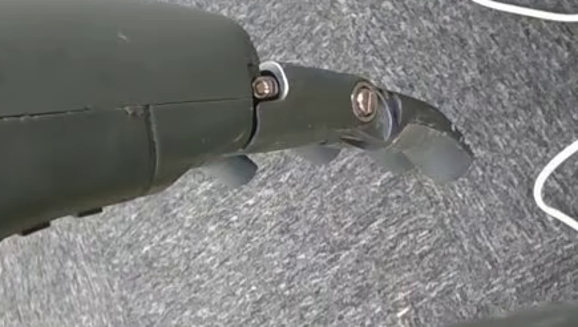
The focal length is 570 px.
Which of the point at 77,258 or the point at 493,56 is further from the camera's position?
the point at 77,258

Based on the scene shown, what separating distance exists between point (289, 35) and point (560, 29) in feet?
1.06

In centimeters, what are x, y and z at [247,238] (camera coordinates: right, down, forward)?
(-5.4, 9.9, 74.6)

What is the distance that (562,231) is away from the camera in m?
0.57

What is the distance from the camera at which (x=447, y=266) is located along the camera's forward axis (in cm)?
62.1

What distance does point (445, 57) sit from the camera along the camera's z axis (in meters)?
0.66

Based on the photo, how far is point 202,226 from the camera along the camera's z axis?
30.65 inches

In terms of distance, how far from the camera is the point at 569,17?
1.958 feet

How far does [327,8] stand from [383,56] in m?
0.10

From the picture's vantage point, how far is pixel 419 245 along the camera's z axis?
64.0 cm

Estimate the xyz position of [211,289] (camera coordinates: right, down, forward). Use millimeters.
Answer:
(-103, 169, 759)

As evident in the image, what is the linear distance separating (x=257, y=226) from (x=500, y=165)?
1.011ft

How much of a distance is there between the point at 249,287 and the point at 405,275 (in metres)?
0.21

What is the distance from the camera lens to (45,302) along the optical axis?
89.4cm

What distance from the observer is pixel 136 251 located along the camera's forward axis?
32.39 inches

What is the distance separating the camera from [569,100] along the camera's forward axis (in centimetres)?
58.4

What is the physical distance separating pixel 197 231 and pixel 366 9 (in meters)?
0.36

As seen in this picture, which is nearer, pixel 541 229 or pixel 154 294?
pixel 541 229

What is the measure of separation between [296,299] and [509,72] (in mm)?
362

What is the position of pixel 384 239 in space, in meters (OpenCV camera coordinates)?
(0.112, 0.090, 0.661)
